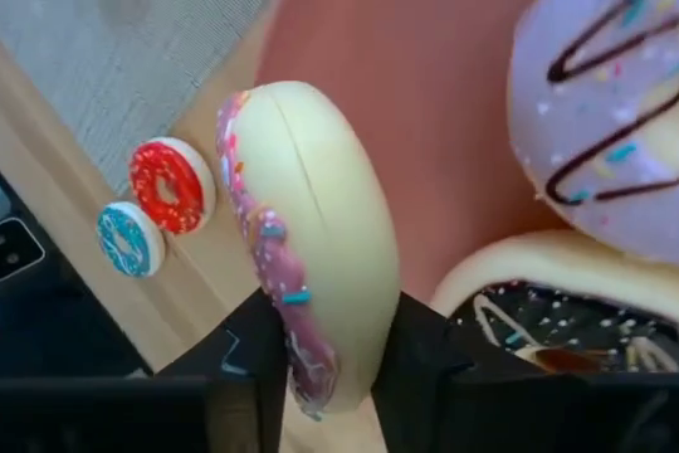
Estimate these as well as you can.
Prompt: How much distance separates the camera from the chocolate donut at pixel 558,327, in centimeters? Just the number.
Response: 10.2

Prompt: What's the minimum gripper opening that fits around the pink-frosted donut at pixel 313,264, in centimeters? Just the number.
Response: 2.8

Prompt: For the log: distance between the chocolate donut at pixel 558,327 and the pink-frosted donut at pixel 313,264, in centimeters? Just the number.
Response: 7.2

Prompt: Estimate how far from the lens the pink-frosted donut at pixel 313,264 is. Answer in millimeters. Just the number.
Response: 74

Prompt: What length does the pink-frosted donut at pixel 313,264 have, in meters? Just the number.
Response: 0.067

